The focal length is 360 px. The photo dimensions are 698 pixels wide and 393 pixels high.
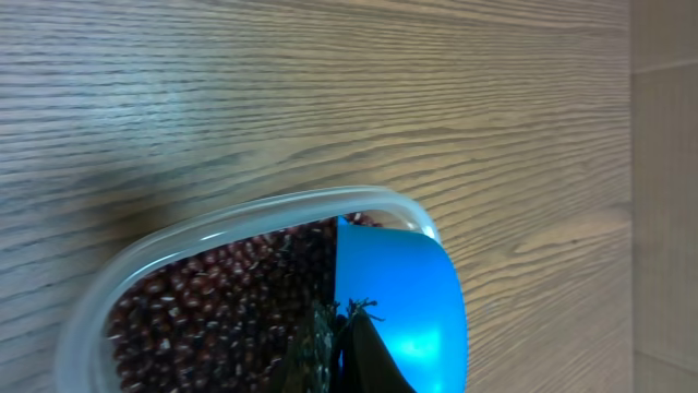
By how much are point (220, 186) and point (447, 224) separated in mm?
179

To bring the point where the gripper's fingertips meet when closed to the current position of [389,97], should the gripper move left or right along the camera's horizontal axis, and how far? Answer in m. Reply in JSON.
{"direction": "right", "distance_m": 0.031}

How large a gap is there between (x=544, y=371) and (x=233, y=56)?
16.62 inches

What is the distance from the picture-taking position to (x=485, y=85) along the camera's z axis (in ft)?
0.990

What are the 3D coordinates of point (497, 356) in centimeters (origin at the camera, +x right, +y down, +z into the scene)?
(14.3, 15.2, 33.1)

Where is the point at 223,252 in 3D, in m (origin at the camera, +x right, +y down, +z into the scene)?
(-0.056, 0.026, 0.161)

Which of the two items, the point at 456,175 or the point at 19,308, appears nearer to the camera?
the point at 19,308

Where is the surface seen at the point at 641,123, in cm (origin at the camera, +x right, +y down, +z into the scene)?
(37.3, -8.9, 44.1)

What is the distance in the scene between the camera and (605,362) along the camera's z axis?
448mm

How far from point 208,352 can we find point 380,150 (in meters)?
0.160

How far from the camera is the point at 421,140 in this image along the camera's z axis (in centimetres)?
26.7

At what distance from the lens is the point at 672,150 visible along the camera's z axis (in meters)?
0.421

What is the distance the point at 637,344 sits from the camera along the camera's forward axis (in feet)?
1.607

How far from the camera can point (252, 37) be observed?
0.199 m

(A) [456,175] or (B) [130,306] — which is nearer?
(B) [130,306]

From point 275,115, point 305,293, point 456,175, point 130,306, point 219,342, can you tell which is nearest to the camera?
point 130,306

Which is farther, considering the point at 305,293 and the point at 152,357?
the point at 305,293

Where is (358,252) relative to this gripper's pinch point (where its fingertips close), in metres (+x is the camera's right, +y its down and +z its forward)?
(0.004, -0.015, 0.026)

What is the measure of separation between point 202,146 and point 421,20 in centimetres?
18.4

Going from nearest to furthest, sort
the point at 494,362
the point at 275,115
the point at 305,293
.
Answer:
the point at 305,293 → the point at 275,115 → the point at 494,362

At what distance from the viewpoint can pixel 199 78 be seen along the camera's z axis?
186 mm

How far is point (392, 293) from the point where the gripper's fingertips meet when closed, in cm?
2.2

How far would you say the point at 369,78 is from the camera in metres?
0.241

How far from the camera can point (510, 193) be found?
32.7 centimetres

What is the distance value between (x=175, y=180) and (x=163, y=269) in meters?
0.057

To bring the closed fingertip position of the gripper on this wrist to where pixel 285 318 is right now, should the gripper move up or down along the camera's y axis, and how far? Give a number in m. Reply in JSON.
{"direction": "down", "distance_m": 0.030}

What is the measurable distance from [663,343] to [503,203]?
0.367m
